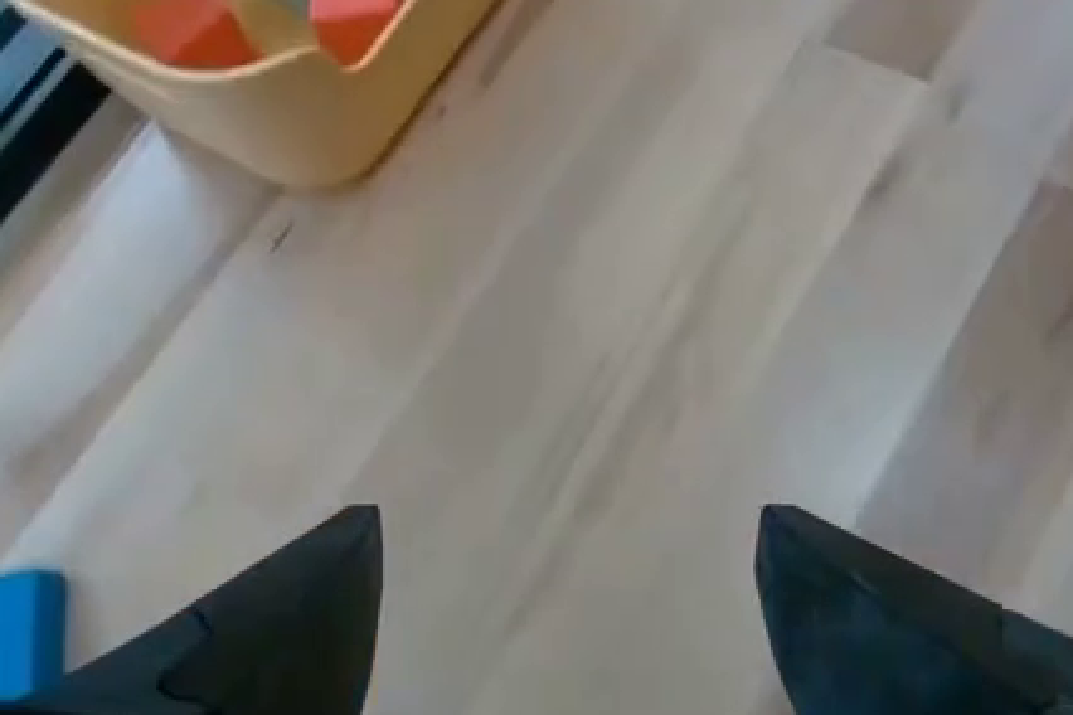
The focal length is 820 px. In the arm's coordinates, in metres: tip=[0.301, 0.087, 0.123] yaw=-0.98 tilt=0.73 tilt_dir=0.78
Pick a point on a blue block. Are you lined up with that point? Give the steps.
Blue block: pixel (11, 630)
Where the gripper would land, going straight down: (622, 636)
Offset right in the image ≈ -0.184 m
Offset up in the image ≈ 0.003 m
Image right, in the arm's axes = (cos(yaw), sin(yaw)) = (cos(-0.98), sin(-0.98)) = (0.557, -0.830)
Image up, in the arm's axes = (-sin(yaw), cos(yaw)) = (0.830, 0.557)
Move = offset right × image right + offset up × image up = -0.184 × (0.557, -0.830) + 0.003 × (0.830, 0.557) = (-0.100, 0.154) m
Goal = tip + move = (0.301, 0.087) + (-0.100, 0.154) = (0.201, 0.241) m
Distance to move = √((-0.100)² + 0.154²) = 0.184 m
Lined up (within 0.02 m)? 0.184 ≥ 0.02, so no
